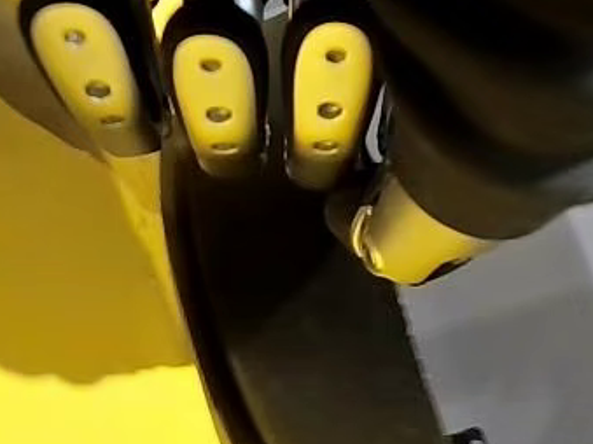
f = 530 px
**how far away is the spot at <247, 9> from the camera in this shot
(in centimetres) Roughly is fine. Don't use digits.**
ten centimetres

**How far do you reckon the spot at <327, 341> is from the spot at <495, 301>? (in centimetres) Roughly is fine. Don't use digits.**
sixty centimetres

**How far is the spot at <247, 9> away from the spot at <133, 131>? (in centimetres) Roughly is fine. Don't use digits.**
three centimetres

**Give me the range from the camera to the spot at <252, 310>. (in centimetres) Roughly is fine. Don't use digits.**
thirteen centimetres

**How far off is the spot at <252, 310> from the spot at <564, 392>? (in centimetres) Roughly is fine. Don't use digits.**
sixty-one centimetres

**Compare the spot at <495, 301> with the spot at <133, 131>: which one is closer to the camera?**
the spot at <133, 131>

